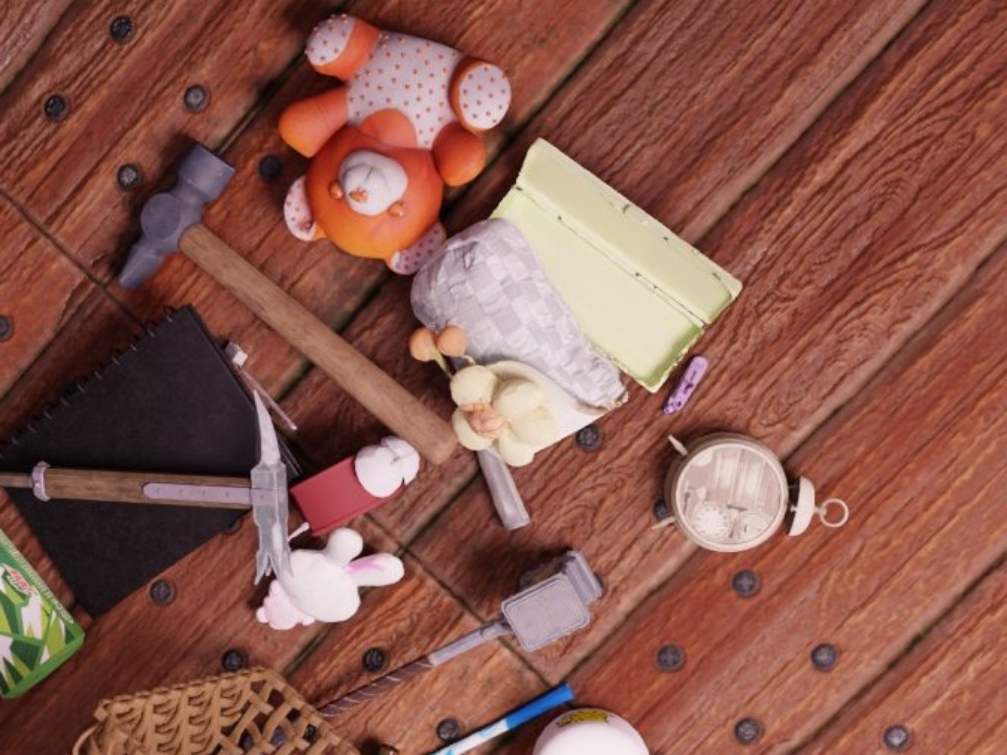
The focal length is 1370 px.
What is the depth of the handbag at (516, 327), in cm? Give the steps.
Opposite edges: (441, 245), (562, 440)
Physical span parallel to the image plane: about 17.0 cm
Span in pixels = sqrt((562 - 441)^2 + (440 - 245)^2) = 229 px
Depth = focal length * physical span / span in pixels = 1370 * 17.0 / 229 = 101.7 cm
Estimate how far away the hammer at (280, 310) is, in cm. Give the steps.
Opposite edges: (128, 255), (457, 443)
Physical span parallel to the image plane: about 29.2 cm
Span in pixels = sqrt((457 - 128)^2 + (443 - 255)^2) = 379 px
Depth = focal length * physical span / span in pixels = 1370 * 29.2 / 379 = 105.6 cm
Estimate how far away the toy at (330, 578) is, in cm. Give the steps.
Opposite edges: (256, 619), (362, 539)
Physical span parallel to the image plane: about 10.6 cm
Span in pixels = sqrt((362 - 256)^2 + (619 - 539)^2) = 133 px
Depth = focal length * physical span / span in pixels = 1370 * 10.6 / 133 = 109.2 cm
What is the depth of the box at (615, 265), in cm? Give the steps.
Opposite edges: (506, 193), (699, 337)
Physical span parallel to the image plane: about 18.3 cm
Span in pixels = sqrt((699 - 506)^2 + (337 - 193)^2) = 241 px
Depth = focal length * physical span / span in pixels = 1370 * 18.3 / 241 = 104.0 cm
